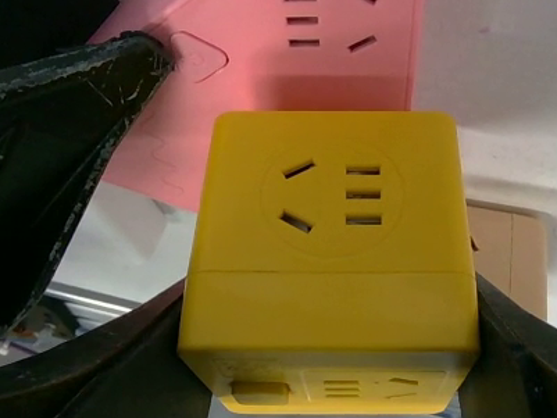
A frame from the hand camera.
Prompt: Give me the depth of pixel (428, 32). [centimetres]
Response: It's about 15.8 centimetres away.

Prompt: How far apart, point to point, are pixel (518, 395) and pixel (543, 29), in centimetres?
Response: roughly 11.3 centimetres

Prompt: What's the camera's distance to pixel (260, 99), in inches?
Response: Looks like 6.0 inches.

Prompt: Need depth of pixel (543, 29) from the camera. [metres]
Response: It's 0.146 metres away.

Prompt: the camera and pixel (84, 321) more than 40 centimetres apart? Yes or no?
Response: yes

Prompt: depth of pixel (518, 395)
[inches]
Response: It's 3.0 inches away.

